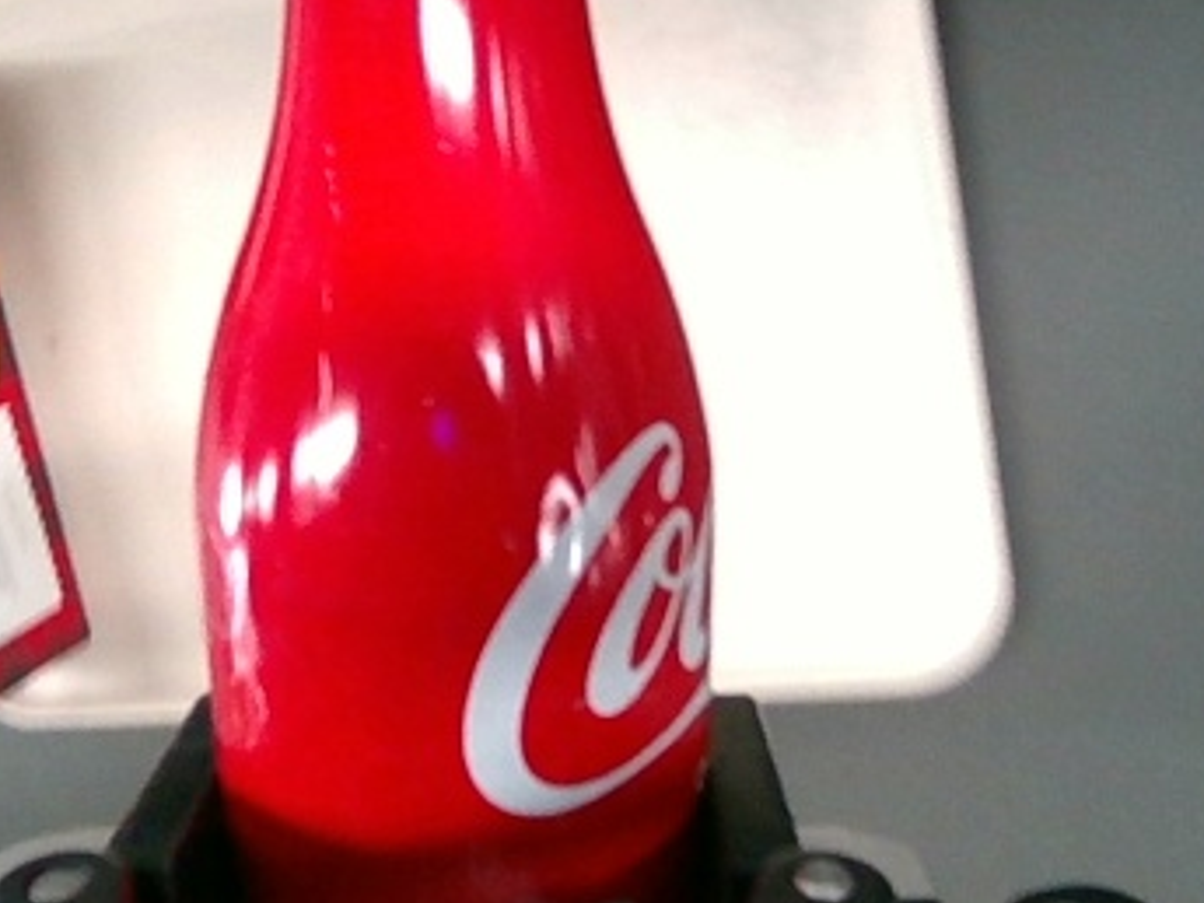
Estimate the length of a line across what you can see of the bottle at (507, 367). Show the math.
True size ≈ 4.4 cm
Endpoints: (211, 367), (691, 367)
Size in pixels = 691 - 211 = 480 px
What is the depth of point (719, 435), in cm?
39.7
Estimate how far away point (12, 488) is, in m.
0.44
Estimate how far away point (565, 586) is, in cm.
11.4
